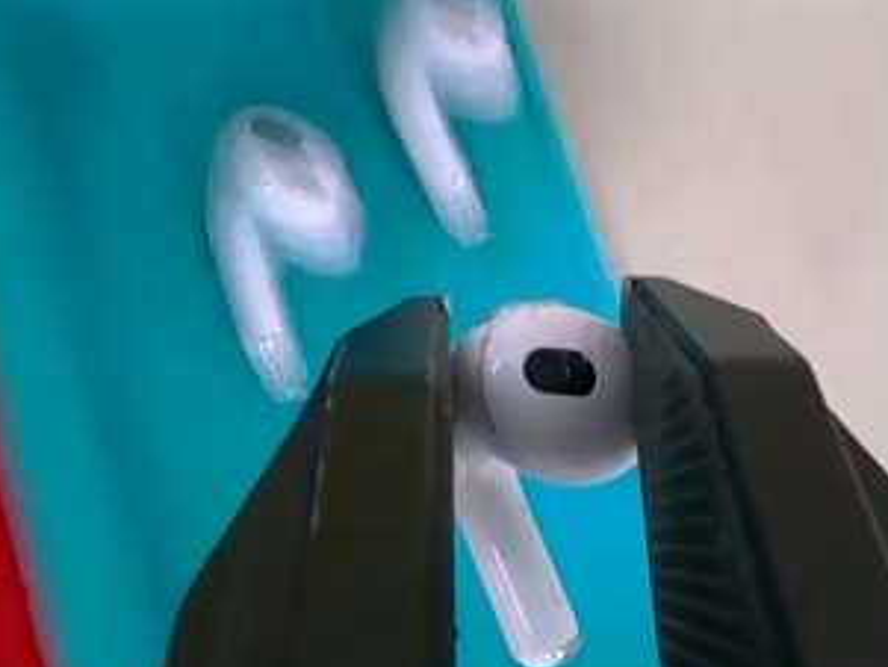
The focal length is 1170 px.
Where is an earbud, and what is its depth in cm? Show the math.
Pixel: (446, 57)
Edge pixels: (390, 116), (516, 87)
Apparent size = sqrt((516 - 390)**2 + (116 - 87)**2) = 129 px
Actual size ~ 2.0 cm
Depth = focal length * actual size / apparent size = 1170 * 2.0 / 129 = 18.1 cm
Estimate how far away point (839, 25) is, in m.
0.205
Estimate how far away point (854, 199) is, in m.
0.199
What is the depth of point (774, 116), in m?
0.201
